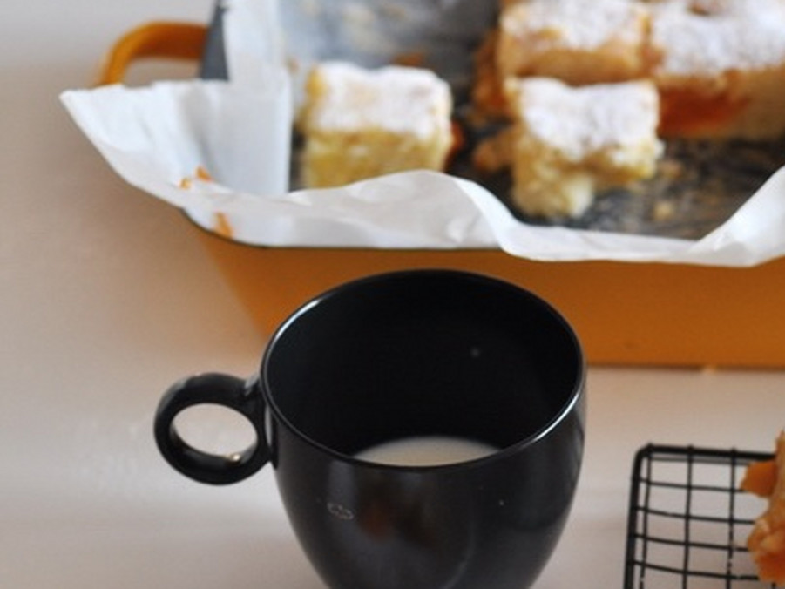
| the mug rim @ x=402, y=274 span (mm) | 86 |
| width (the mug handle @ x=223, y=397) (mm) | 31 |
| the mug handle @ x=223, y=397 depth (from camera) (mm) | 618 |
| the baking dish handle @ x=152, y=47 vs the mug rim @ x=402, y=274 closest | mug rim |
